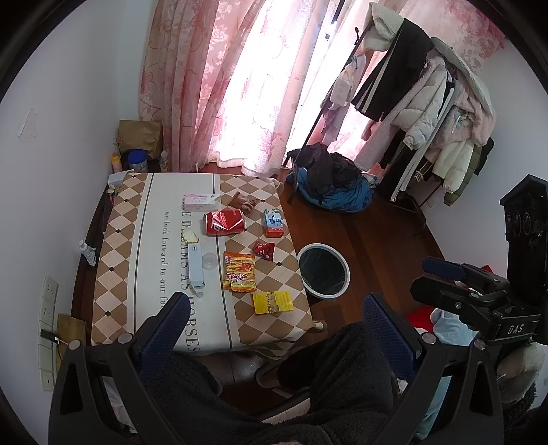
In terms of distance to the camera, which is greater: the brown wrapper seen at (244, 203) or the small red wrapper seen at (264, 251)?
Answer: brown wrapper
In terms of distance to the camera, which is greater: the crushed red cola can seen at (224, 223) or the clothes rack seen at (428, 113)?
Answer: clothes rack
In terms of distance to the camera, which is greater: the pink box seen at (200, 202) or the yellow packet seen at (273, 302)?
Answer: pink box
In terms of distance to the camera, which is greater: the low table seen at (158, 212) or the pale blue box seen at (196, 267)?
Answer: low table
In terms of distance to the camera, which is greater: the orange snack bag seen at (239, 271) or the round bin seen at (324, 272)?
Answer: round bin
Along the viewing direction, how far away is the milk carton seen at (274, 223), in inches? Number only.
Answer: 23.8
